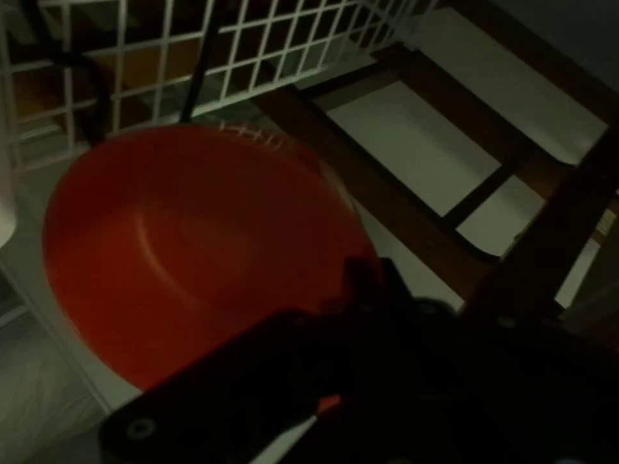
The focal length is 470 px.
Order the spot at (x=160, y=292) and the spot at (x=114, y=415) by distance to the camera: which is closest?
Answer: spot at (x=114, y=415)
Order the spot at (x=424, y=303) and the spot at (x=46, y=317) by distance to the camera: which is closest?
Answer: spot at (x=424, y=303)
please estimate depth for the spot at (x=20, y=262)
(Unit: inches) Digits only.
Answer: 45.7
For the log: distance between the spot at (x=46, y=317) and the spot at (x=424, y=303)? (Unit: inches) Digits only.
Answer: 48.4
